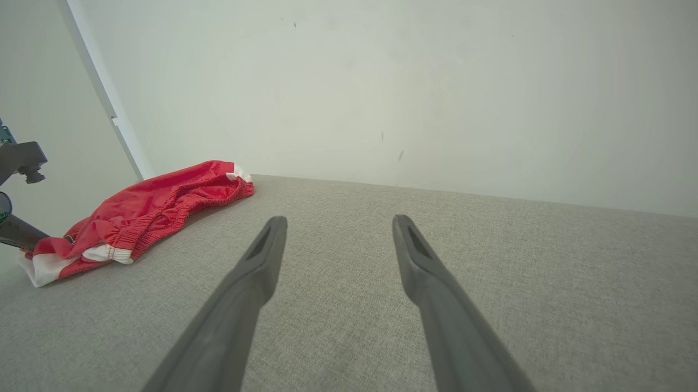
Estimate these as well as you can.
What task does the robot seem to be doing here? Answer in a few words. Handling or folding a garment
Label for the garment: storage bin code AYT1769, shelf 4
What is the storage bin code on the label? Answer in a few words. AYT1769
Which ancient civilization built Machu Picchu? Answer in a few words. The Inca
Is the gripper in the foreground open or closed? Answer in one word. Open
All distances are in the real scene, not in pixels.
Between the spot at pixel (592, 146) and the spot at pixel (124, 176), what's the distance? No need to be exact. 1252 mm.
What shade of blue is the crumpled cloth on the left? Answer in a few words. It's red and white, not blue
